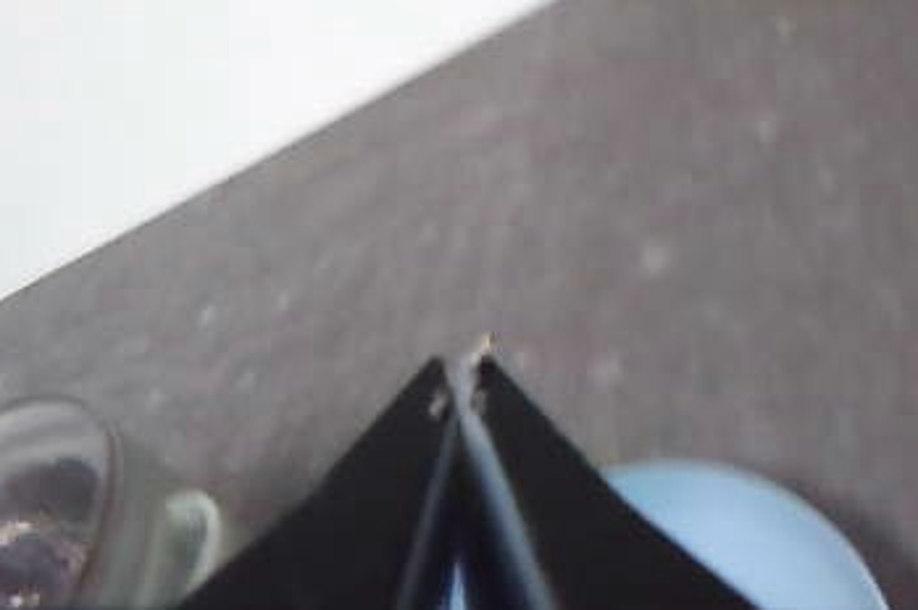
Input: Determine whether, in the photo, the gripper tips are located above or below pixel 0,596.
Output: above
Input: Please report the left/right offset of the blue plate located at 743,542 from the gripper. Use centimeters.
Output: right by 9.2cm
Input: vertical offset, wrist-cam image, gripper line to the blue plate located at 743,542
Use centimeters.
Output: down by 18.3cm
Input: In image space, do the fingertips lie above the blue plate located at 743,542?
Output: yes
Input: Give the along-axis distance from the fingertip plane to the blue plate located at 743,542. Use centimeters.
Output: 19.9cm
